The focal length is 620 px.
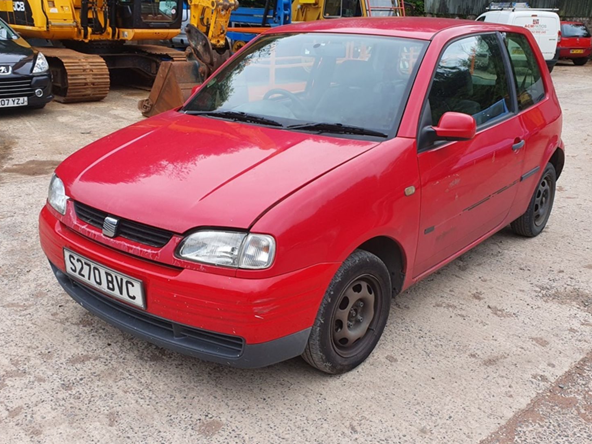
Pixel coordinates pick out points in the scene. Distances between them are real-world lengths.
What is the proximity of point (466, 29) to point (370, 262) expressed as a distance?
5.96ft

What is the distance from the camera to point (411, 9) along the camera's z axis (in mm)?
27395

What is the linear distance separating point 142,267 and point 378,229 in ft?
3.65

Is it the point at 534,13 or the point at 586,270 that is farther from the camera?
the point at 534,13

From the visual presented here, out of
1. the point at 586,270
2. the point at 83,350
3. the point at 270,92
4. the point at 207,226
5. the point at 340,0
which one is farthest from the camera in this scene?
the point at 340,0

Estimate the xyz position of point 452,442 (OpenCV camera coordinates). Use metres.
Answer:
(0.67, 0.95, 2.69)

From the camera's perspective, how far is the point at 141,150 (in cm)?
323

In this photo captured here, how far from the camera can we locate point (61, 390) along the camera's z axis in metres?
2.87

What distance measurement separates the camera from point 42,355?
313 cm

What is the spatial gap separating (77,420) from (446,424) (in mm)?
1626

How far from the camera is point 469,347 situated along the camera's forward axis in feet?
11.3

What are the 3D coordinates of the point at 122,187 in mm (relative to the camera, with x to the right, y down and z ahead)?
(-809, -160, 2893)

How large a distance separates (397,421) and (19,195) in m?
4.16

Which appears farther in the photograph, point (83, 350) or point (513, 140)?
point (513, 140)

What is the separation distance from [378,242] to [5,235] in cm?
298

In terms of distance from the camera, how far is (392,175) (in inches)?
121

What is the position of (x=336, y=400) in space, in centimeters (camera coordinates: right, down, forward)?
(19, 84, 293)

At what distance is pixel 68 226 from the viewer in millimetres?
3039

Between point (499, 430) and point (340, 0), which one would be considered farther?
point (340, 0)

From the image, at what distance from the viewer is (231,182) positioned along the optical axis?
280 cm

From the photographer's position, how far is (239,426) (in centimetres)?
273

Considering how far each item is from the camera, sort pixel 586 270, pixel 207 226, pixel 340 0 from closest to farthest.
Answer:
pixel 207 226 → pixel 586 270 → pixel 340 0

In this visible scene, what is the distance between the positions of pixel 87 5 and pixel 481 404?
10505 millimetres
